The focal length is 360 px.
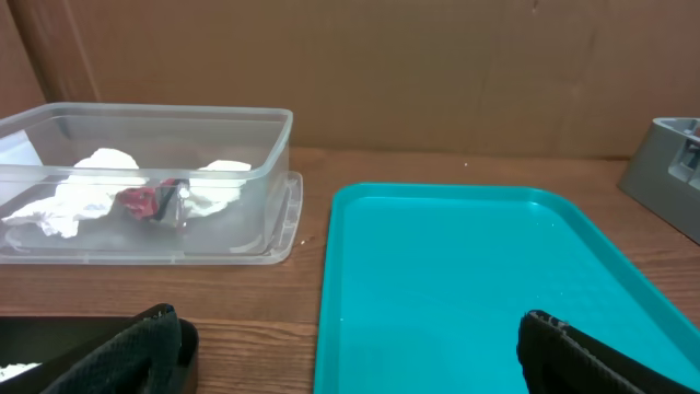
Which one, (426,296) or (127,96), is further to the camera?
(127,96)

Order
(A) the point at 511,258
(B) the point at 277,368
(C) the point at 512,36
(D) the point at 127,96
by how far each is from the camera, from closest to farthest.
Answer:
(B) the point at 277,368 → (A) the point at 511,258 → (C) the point at 512,36 → (D) the point at 127,96

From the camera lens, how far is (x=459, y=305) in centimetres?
31.8

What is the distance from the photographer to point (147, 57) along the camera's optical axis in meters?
0.561

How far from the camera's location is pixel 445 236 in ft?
1.325

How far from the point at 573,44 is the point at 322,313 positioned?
1.755ft

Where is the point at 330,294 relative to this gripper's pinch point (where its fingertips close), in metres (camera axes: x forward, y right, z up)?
(0.214, -0.018, -0.050)

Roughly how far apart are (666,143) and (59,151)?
2.561 ft

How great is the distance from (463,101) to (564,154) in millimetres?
215

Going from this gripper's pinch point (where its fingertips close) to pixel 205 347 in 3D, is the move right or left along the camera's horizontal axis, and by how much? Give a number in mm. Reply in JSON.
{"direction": "left", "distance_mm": 113}

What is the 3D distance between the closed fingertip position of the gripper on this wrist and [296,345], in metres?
0.205

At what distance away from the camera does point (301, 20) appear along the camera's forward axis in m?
0.519

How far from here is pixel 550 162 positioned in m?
0.597

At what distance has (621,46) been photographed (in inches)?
20.66

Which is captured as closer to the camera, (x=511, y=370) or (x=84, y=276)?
(x=511, y=370)

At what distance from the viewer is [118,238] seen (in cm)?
36.3

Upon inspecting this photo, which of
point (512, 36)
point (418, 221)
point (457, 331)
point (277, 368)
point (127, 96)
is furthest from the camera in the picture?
point (127, 96)

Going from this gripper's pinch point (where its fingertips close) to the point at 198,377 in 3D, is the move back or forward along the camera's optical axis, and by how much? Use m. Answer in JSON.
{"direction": "forward", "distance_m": 0.153}

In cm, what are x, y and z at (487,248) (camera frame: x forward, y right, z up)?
(38.9, 14.8, -5.5)

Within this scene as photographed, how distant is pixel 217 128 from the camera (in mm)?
451

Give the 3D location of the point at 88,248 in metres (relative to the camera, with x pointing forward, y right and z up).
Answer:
(0.360, -0.270, -0.052)

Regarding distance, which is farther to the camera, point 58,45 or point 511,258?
point 58,45

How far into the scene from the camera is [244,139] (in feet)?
1.501

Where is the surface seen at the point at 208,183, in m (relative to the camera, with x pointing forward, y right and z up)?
(0.303, -0.123, 0.013)

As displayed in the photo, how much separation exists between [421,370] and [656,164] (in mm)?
442

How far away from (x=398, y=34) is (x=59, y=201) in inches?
18.29

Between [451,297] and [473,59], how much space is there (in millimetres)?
381
